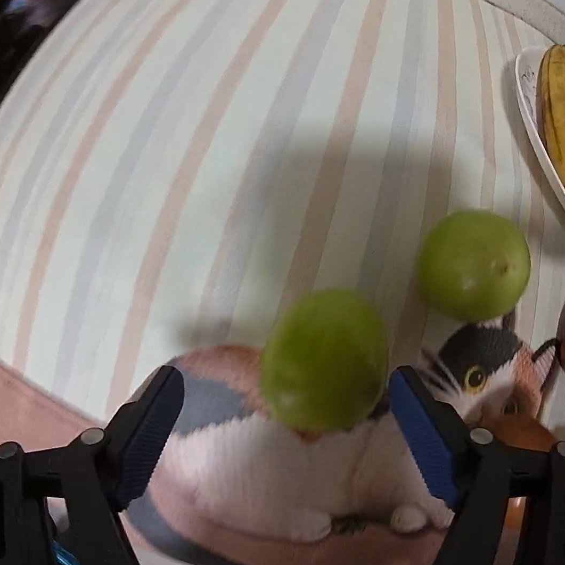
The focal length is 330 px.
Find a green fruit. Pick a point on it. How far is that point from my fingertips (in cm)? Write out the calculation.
Where the fingertips would meet: at (283, 365), depth ≈ 13.1 cm
Green fruit: at (325, 358), depth ≈ 11.5 cm
Forward = object depth − fingertip depth = 11.5 − 13.1 = -1.6 cm
Right of the fingertips ≈ 1.5 cm
Down from the fingertips ≈ -0.7 cm
Distance = √(forward² + right² + down²) = √((-1.6)² + 1.5² + (-0.7)²) = 2.3 cm
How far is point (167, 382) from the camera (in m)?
0.096
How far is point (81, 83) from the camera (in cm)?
18.2
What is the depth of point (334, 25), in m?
0.190
